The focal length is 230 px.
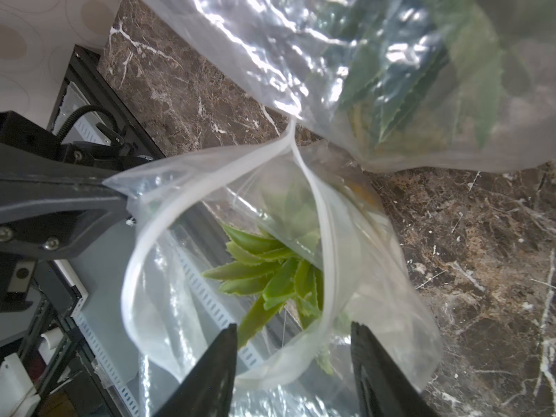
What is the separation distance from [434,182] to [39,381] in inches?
41.71

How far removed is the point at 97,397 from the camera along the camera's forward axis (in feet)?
2.076

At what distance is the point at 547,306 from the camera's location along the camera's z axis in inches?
9.01

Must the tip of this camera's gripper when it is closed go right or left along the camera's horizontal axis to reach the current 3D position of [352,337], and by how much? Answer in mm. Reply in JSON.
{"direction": "right", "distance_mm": 23}

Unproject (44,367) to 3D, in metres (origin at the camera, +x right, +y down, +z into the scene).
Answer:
(-0.657, 0.419, 0.714)

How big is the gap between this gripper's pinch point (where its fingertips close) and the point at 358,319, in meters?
0.085

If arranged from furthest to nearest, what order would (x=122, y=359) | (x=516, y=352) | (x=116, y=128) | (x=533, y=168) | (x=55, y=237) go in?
1. (x=122, y=359)
2. (x=116, y=128)
3. (x=516, y=352)
4. (x=533, y=168)
5. (x=55, y=237)

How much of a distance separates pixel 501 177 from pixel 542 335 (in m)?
0.166

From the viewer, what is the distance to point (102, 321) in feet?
1.904

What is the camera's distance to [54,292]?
23.08 inches

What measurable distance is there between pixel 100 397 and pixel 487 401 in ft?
2.682

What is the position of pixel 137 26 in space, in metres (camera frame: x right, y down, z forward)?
(-0.250, -0.304, 0.435)

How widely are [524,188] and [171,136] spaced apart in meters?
0.500

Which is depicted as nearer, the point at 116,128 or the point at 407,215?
the point at 407,215

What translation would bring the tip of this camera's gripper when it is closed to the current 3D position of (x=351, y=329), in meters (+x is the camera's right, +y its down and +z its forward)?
(0.023, -0.003, 0.000)

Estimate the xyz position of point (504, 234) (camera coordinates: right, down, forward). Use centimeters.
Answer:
(24.9, 2.7, 23.8)

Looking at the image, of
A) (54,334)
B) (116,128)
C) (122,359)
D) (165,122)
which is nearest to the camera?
(165,122)

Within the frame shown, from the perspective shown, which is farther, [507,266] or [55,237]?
[507,266]

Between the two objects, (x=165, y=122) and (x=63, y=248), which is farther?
(x=165, y=122)

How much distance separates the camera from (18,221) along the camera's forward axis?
130mm

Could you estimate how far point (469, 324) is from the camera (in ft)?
0.857

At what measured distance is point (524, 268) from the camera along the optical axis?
23.4 cm

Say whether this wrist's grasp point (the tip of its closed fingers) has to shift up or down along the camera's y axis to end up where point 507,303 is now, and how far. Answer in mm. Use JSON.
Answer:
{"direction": "down", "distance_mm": 49}

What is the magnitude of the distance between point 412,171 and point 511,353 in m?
0.222

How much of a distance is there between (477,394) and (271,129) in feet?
1.347

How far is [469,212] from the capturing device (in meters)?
0.250

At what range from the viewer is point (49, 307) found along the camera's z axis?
0.641 meters
